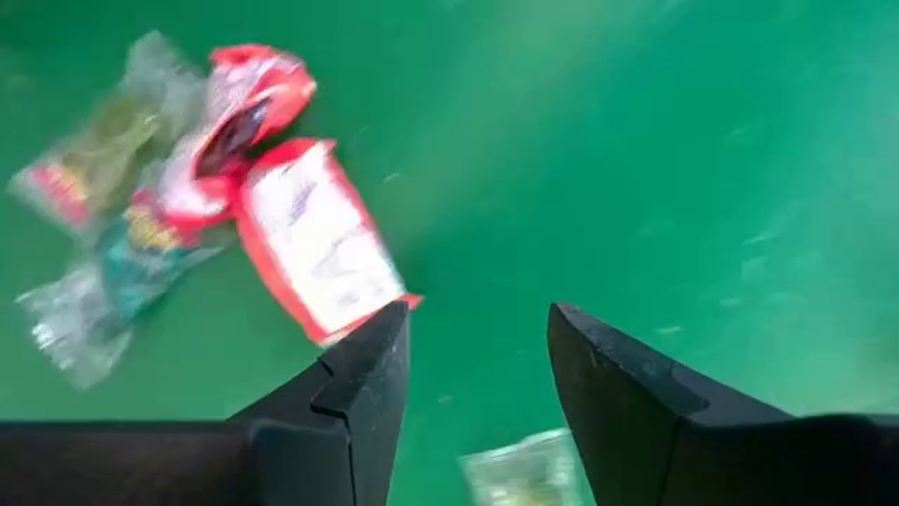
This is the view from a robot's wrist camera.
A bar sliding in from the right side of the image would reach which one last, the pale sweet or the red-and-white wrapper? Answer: The red-and-white wrapper.
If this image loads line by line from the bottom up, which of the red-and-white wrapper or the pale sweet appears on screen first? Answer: The pale sweet.
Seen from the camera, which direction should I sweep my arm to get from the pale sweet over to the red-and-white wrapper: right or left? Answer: Left.
